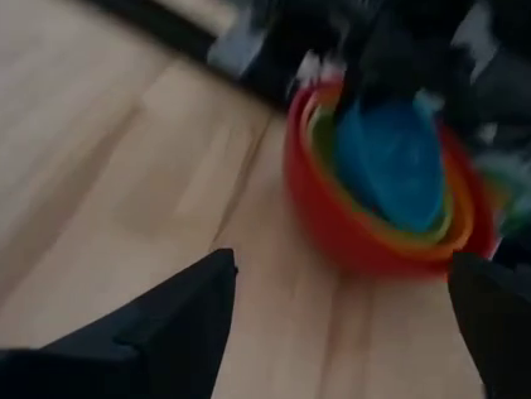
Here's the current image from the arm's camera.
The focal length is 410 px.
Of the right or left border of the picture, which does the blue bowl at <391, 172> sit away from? Left
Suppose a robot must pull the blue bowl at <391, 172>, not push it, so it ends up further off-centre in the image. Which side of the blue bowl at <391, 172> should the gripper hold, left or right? Right
